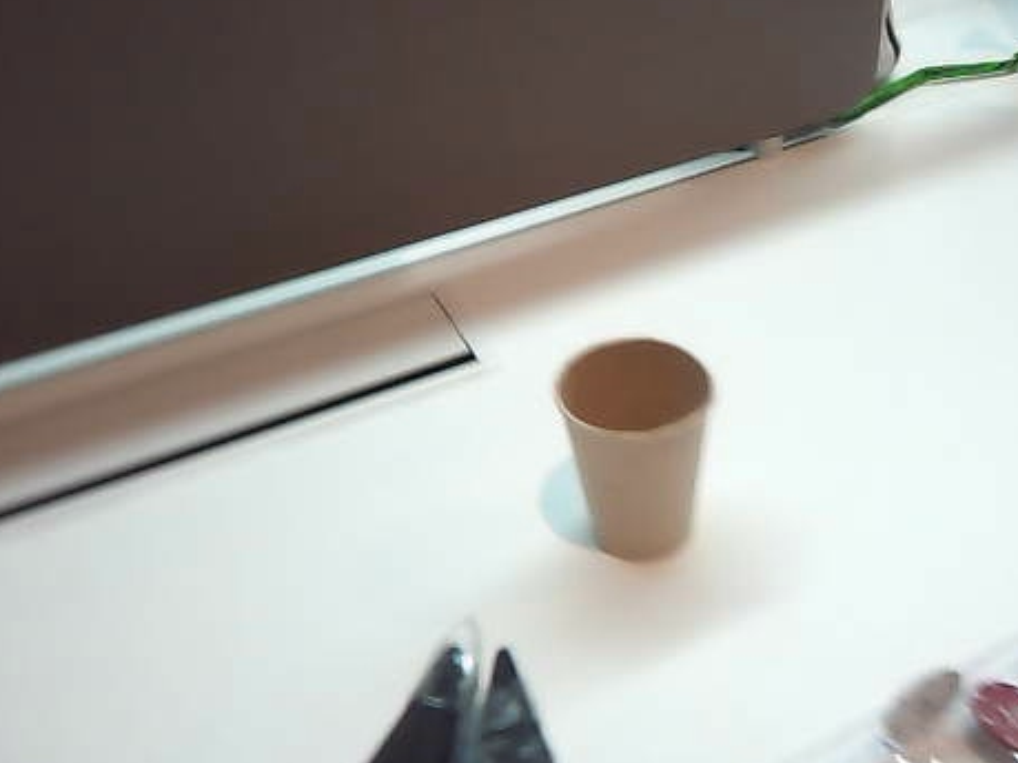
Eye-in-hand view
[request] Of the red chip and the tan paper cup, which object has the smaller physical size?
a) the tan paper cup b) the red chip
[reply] b) the red chip
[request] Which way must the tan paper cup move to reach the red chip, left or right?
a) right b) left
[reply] a) right
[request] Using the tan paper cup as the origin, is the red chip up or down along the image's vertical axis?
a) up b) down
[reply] b) down
